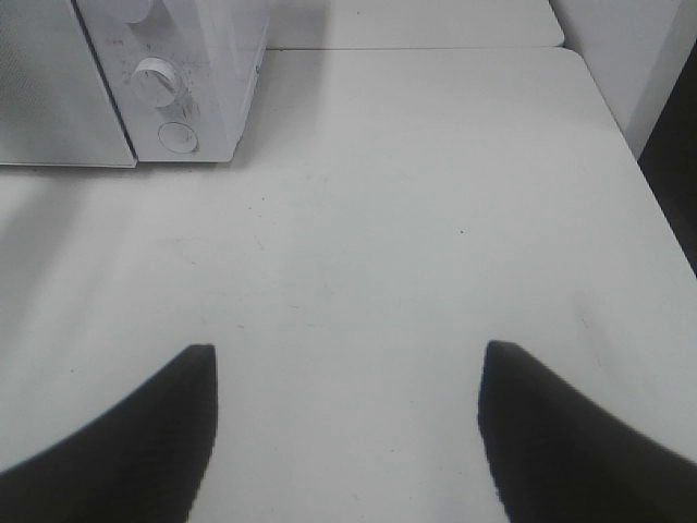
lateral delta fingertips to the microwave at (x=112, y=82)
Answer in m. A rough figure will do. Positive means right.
-0.19

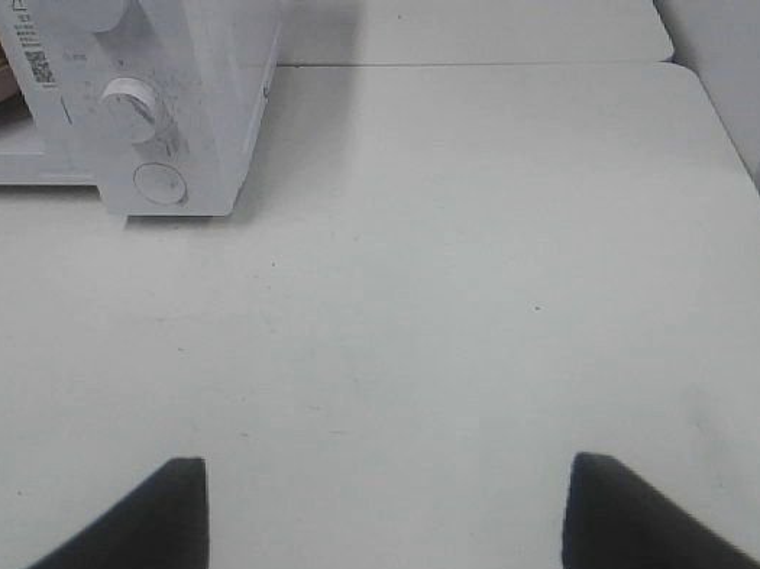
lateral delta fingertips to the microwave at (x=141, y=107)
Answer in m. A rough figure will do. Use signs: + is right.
-0.14

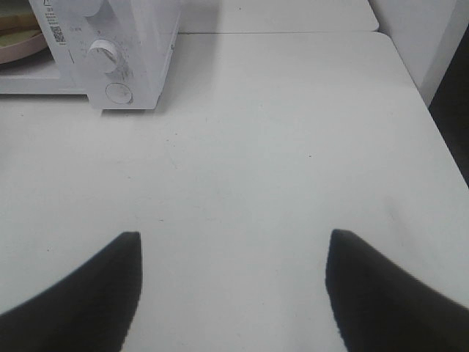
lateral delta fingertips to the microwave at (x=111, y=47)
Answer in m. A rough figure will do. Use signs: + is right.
-0.14

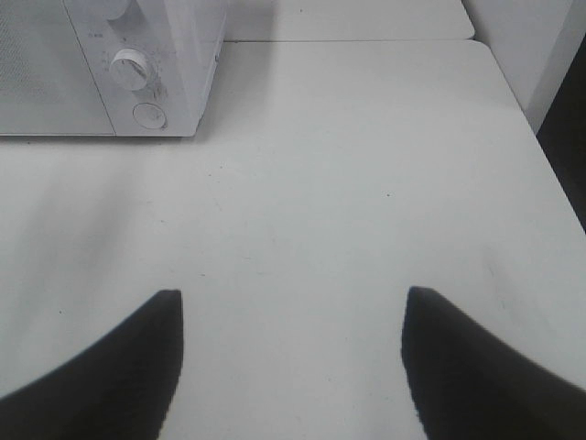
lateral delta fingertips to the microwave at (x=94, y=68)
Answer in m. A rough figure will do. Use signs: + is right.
-0.19

